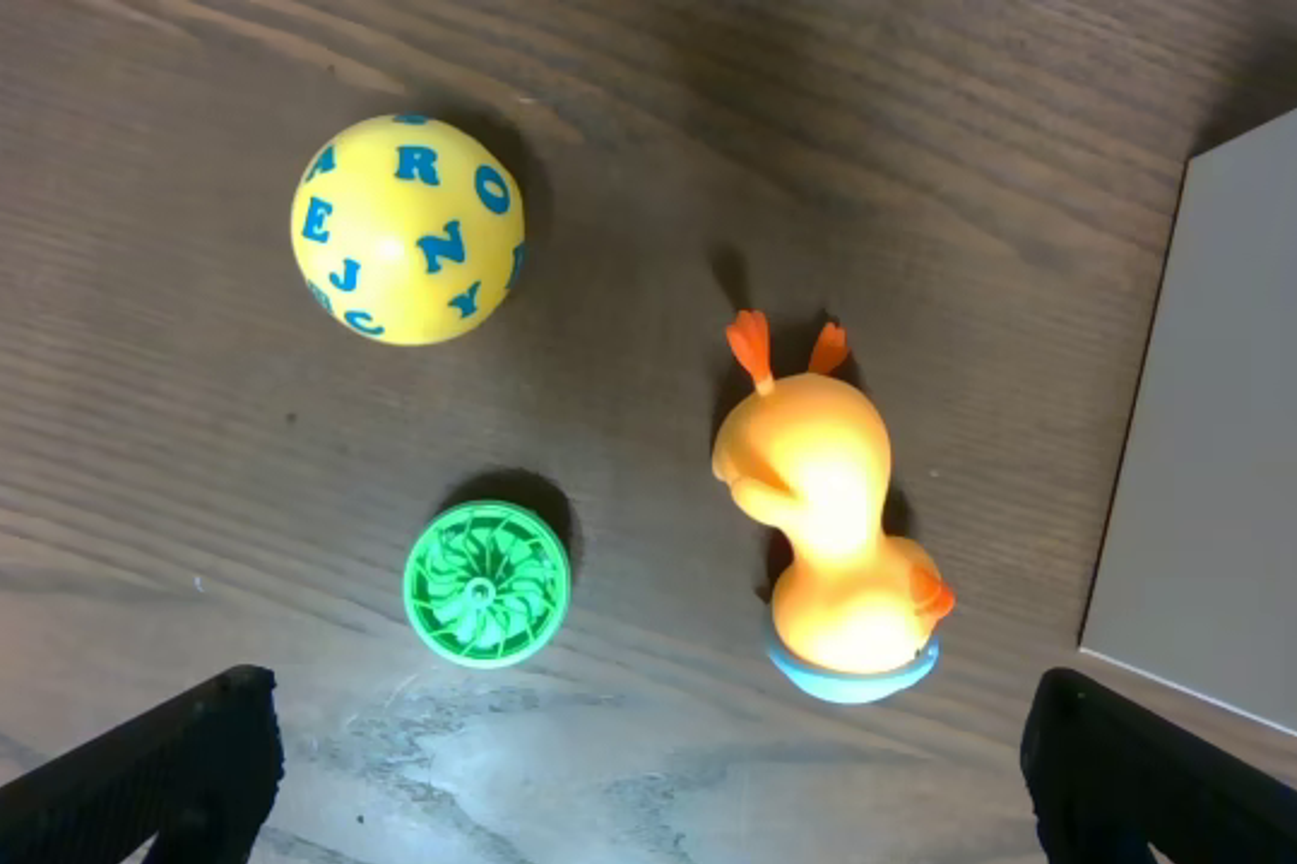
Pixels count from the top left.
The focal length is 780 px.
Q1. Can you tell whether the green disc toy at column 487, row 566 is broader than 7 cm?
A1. Nope

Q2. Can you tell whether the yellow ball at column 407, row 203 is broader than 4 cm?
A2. Yep

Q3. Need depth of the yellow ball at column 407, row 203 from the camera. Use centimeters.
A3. Around 20.2 cm

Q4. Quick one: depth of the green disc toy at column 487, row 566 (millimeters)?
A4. Around 240 mm

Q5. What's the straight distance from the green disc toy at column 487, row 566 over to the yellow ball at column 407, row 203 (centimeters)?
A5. Around 10.8 cm

